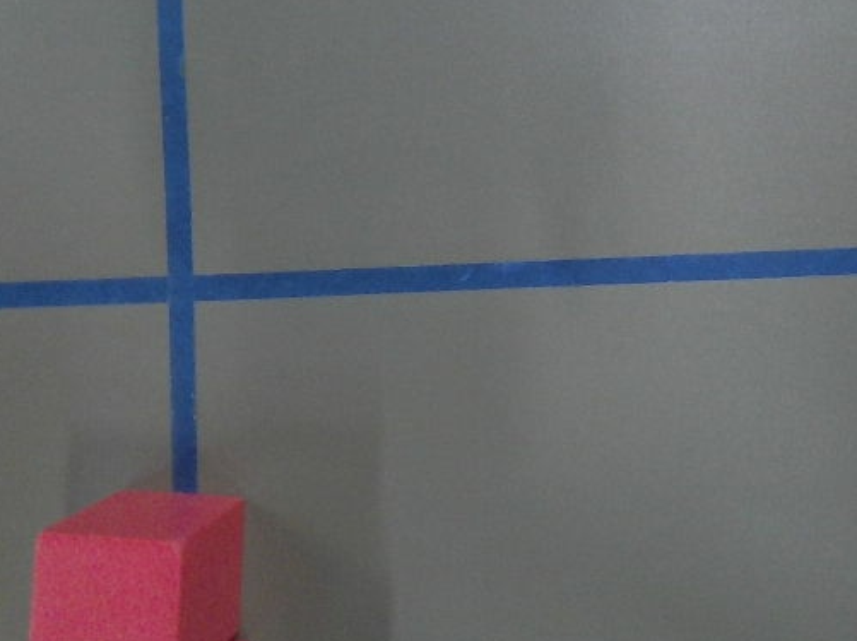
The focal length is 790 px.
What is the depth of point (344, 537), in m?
0.295
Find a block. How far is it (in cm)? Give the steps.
Pixel: (137, 571)
Opposite edges: (35, 570), (240, 570)
Size in the image = 240 - 35 = 205 px
Physical size ≈ 6.6 cm
Depth = focal length · physical size / size in the image = 790 · 6.6 / 205 = 25.4 cm
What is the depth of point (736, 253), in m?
0.291
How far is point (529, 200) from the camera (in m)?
0.296
